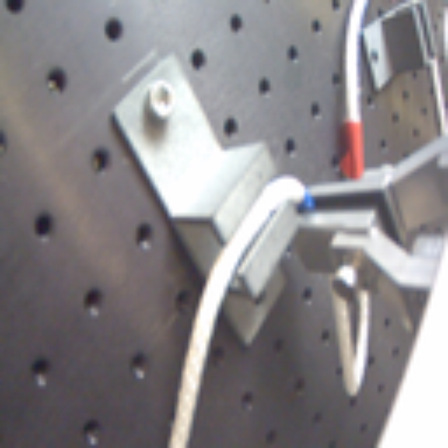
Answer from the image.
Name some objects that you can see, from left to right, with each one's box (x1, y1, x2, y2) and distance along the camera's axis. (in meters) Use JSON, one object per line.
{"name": "silver metal bracket", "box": [112, 56, 294, 343], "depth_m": 0.123}
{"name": "metal screw", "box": [147, 80, 175, 119], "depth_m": 0.122}
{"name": "red cable sleeve", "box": [340, 122, 364, 178], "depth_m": 0.183}
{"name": "white cable", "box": [343, 0, 371, 122], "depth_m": 0.183}
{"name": "silver metal bracket", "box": [364, 0, 434, 91], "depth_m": 0.208}

